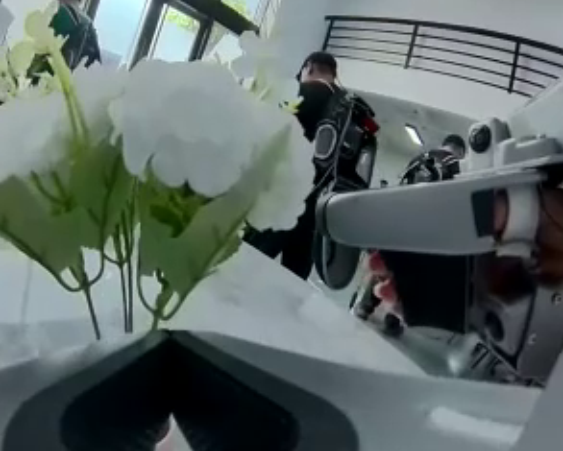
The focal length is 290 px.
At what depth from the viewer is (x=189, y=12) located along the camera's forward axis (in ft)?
9.800

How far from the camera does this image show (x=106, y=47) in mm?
2471

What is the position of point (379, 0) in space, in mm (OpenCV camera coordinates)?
(1854, -3447, 4107)

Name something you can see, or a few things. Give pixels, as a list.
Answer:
- green stems (125, 290)

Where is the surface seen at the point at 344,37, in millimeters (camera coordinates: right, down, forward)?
(1229, -2984, 4417)

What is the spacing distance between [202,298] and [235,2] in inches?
169.16

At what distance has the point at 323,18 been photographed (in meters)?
4.401

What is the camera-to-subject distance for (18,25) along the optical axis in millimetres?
1619

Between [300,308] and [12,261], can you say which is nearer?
[12,261]

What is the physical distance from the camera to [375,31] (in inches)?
164.74

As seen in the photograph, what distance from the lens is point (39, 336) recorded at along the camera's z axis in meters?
0.253

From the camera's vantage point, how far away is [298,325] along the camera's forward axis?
0.579 metres

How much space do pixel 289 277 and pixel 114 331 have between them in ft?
1.566

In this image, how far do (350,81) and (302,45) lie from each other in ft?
3.116

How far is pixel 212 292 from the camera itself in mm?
542

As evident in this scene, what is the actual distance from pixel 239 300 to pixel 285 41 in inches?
177.06

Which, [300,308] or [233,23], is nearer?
[300,308]
